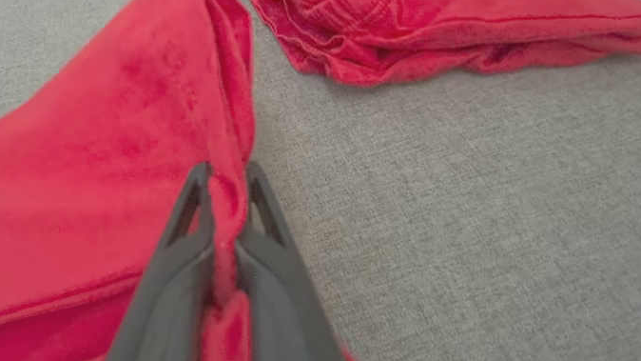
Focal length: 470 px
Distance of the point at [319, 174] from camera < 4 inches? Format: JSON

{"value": false}

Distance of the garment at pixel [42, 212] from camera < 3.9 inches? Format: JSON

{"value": false}

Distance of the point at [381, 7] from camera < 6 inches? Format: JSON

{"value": false}

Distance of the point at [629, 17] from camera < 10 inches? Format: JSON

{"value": true}

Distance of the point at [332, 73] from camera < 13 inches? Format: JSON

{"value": true}

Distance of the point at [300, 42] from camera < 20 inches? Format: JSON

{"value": true}

